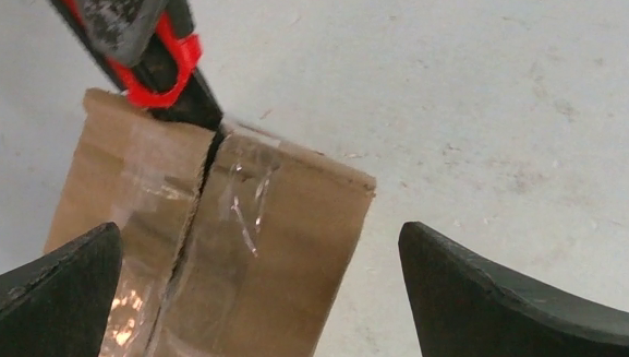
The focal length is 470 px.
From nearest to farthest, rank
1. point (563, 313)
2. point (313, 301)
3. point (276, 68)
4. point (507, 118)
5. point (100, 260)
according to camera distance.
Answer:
1. point (563, 313)
2. point (100, 260)
3. point (313, 301)
4. point (507, 118)
5. point (276, 68)

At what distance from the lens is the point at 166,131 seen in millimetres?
145

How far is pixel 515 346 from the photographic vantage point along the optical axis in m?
0.09

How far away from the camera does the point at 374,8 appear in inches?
9.95

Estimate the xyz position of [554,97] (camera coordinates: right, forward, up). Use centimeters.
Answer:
(11.5, 23.7, 3.9)

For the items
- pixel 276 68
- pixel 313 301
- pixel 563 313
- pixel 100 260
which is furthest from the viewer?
pixel 276 68

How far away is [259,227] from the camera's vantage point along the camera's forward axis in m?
0.14

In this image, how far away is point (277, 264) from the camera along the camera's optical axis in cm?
14.5

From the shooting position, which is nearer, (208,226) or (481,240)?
(208,226)

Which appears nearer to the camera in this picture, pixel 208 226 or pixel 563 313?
pixel 563 313

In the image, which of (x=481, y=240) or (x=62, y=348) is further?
(x=481, y=240)

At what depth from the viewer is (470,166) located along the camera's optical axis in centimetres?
24.5

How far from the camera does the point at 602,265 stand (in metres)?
0.23

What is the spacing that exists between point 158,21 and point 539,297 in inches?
4.42

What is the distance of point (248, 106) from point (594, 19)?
0.18 m

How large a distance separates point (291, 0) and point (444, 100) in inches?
3.94

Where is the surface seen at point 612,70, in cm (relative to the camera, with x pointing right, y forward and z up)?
(13.9, 23.3, 5.1)

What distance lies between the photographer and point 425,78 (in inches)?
9.77

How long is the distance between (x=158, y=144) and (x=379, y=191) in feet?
0.45

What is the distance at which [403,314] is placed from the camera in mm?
252

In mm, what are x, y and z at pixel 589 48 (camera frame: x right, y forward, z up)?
(130, 234, 62)

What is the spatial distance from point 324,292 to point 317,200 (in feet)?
0.09

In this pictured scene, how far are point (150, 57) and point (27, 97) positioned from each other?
0.22 m
